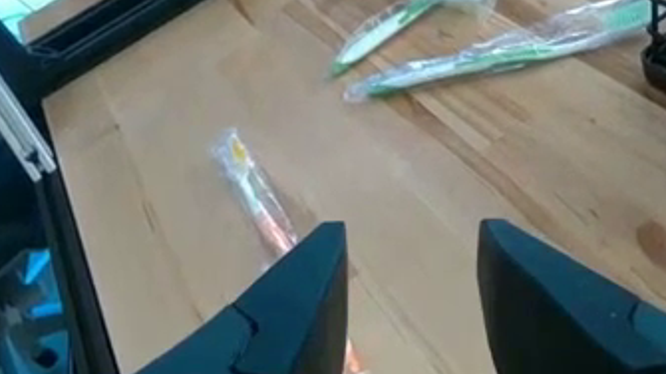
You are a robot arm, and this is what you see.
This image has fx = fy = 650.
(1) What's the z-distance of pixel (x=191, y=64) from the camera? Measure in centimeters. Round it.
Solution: Maybe 52 centimeters.
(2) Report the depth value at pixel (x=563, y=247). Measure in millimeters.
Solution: About 304 millimeters.
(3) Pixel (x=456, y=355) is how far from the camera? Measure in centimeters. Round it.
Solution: It's roughly 29 centimeters from the lens.
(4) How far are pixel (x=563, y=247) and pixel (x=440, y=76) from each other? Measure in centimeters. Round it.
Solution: About 14 centimeters.
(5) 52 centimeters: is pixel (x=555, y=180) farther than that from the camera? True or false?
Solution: False
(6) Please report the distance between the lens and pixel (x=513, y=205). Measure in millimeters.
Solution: 328 millimeters from the camera.
